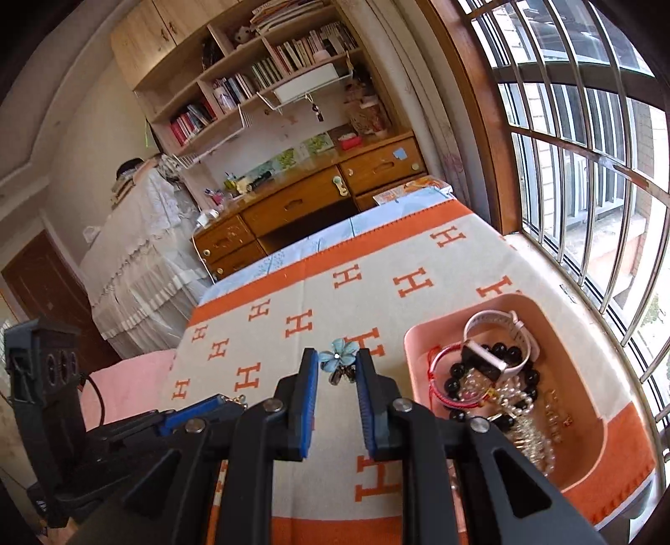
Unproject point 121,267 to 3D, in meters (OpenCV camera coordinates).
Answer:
(-1.448, -0.142, 1.271)

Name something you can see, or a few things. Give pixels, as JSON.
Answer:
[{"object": "red bracelet", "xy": [438, 379]}]

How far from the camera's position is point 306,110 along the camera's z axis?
4.018ft

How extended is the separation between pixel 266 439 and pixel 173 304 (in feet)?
5.15

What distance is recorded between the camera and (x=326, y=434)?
22.4cm

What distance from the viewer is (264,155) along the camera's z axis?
1394 mm

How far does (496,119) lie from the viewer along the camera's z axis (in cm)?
55.0

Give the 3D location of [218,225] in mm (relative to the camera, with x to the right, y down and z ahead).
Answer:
(-568, -305, 1123)

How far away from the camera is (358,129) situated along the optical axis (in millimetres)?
1190

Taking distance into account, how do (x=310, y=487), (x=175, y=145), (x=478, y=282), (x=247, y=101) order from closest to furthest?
(x=310, y=487)
(x=478, y=282)
(x=247, y=101)
(x=175, y=145)

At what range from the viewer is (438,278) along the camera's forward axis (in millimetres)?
316

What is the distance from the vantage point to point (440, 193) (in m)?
0.49

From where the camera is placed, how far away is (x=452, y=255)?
33.4 centimetres

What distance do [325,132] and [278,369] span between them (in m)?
1.42

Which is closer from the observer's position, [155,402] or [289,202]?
[155,402]

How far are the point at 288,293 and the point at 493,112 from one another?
800mm

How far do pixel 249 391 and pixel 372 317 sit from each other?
7.54 inches

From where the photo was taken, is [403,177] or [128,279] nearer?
[403,177]
